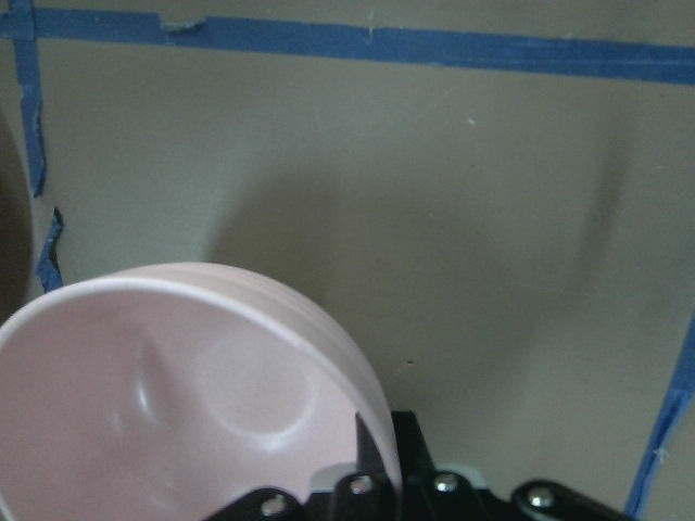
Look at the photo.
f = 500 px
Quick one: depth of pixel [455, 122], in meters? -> Roughly 0.156 m
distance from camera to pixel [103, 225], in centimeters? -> Roughly 19.6 cm
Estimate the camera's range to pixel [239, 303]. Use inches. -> Roughly 4.7 in
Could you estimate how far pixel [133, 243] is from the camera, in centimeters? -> Roughly 19.6 cm
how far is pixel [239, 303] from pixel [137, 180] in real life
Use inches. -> Roughly 3.7 in
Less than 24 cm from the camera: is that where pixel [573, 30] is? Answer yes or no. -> Yes
